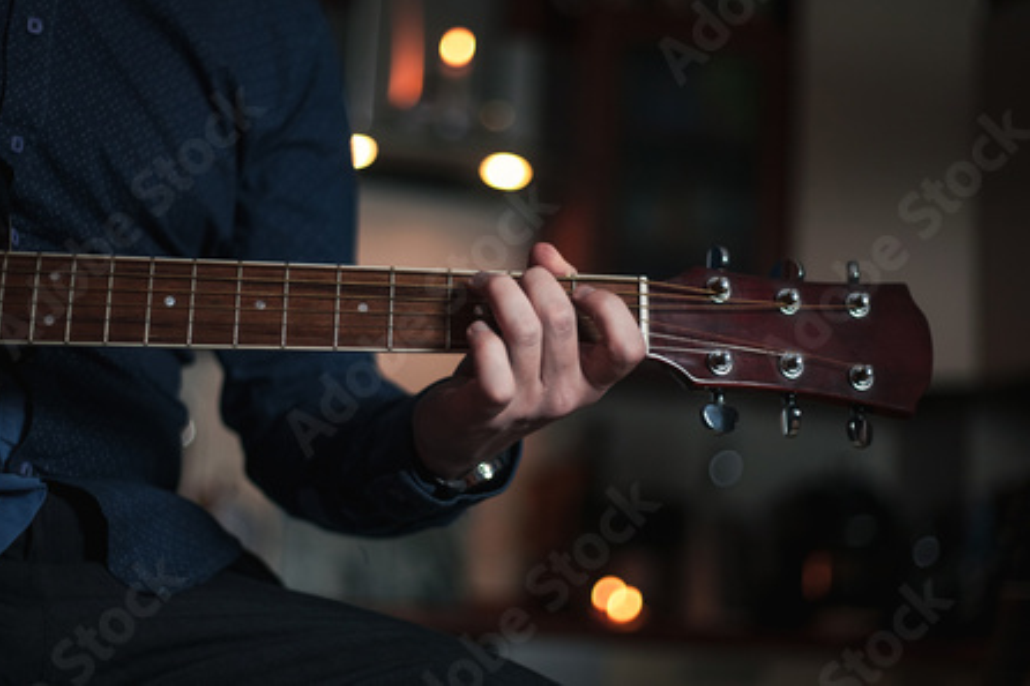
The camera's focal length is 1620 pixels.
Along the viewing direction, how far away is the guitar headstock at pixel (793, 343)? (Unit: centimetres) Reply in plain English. 102.2 cm, roughly.
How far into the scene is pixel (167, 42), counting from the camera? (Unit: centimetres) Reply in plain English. Maybe 122.8 cm.
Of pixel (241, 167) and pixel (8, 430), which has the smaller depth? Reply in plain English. Pixel (8, 430) is the nearer one.
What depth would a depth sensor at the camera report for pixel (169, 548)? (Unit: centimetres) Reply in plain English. Estimated at 106.8 cm.
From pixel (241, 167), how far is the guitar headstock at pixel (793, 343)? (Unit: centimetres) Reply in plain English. approx 47.1 cm
